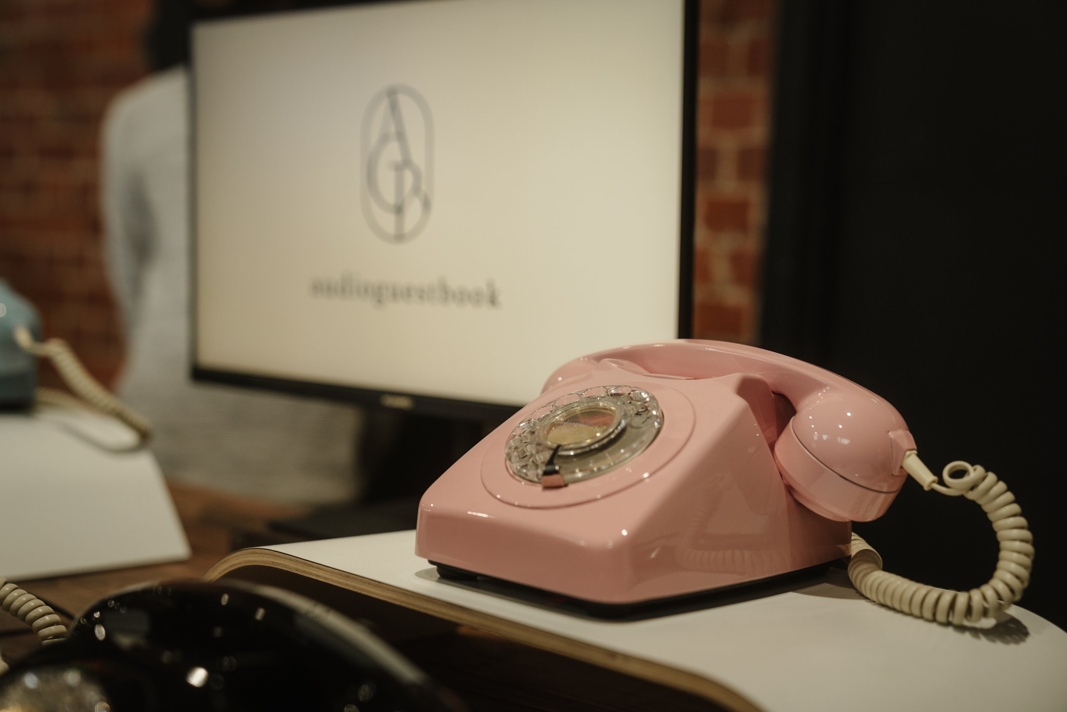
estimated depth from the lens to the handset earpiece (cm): 69.0
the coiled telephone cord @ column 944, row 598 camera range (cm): 68.0
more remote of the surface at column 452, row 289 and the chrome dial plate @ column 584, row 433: surface at column 452, row 289
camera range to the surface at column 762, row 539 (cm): 69.4
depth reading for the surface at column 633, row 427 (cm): 71.1
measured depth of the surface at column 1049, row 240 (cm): 106.5
